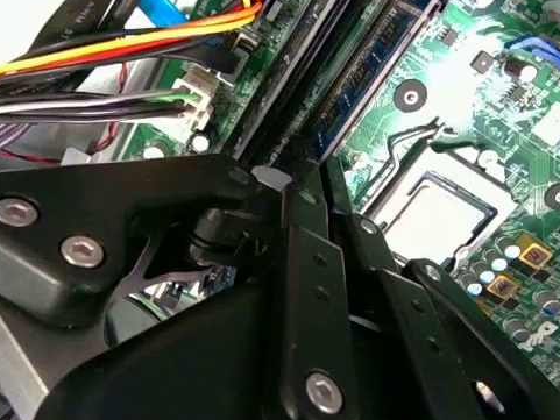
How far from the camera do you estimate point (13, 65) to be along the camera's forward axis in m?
0.11

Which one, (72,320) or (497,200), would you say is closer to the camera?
(72,320)

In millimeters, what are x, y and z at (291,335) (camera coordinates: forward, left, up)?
(73, -2, -20)

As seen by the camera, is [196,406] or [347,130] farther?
[347,130]

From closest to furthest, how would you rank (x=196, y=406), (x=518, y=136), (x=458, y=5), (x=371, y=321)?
(x=196, y=406) < (x=371, y=321) < (x=458, y=5) < (x=518, y=136)

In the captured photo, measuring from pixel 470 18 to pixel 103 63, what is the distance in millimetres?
118

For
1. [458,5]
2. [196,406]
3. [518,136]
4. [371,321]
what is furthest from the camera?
[518,136]

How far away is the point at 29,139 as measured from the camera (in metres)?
0.19

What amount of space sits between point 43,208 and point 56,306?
1.8 cm

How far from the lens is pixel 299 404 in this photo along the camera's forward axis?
62 millimetres

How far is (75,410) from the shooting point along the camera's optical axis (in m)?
0.06

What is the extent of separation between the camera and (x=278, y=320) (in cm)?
7.7

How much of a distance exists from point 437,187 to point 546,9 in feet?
0.23

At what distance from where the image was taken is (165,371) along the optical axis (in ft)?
0.21

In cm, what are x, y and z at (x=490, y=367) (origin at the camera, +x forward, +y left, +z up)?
(10.4, -4.7, -3.5)

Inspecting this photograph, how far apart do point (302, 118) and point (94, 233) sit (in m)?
0.10

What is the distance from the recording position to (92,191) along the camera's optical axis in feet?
0.29

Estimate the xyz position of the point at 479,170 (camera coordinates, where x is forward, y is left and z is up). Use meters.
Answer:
(0.175, -0.075, 0.015)

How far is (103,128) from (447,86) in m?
0.13

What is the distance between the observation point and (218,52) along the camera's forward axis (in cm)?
12.8

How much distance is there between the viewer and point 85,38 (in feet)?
0.36
